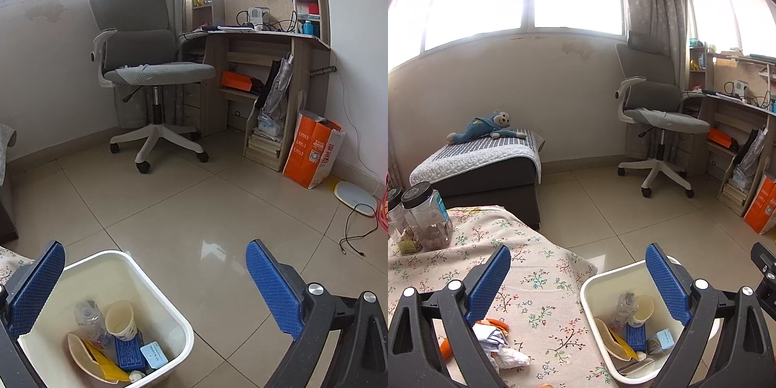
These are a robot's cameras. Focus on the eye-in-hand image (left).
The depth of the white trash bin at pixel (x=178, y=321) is 260 mm.
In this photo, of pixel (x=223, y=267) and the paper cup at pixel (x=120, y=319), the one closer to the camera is the paper cup at pixel (x=120, y=319).
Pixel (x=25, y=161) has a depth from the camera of 1031 mm.
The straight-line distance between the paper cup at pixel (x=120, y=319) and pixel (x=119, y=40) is 1186 mm.
